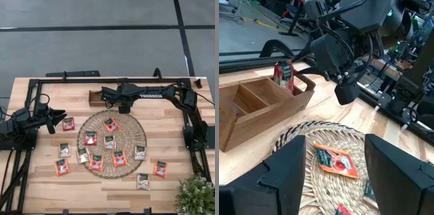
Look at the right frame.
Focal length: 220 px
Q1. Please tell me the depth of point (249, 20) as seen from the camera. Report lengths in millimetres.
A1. 4369

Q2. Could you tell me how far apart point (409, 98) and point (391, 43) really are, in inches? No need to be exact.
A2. 16

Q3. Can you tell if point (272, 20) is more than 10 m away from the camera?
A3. Nope

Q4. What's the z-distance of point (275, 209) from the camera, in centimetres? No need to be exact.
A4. 6

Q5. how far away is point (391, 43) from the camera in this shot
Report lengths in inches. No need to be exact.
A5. 13

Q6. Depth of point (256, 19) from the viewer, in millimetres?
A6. 4663

